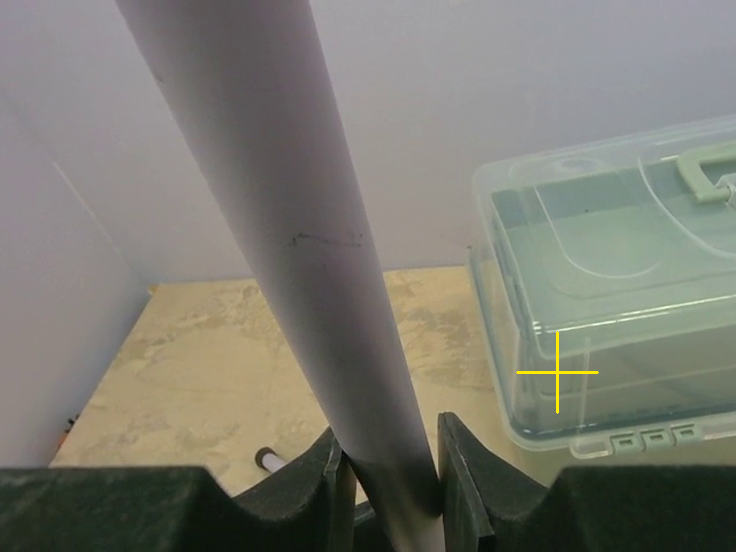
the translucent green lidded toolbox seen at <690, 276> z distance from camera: 27.5 cm
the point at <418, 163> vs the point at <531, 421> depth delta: 20.6 cm
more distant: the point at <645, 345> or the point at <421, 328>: The point at <421, 328>
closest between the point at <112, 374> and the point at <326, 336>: The point at <326, 336>
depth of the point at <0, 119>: 55.7 cm
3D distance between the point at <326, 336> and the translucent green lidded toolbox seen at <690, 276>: 27.7 cm
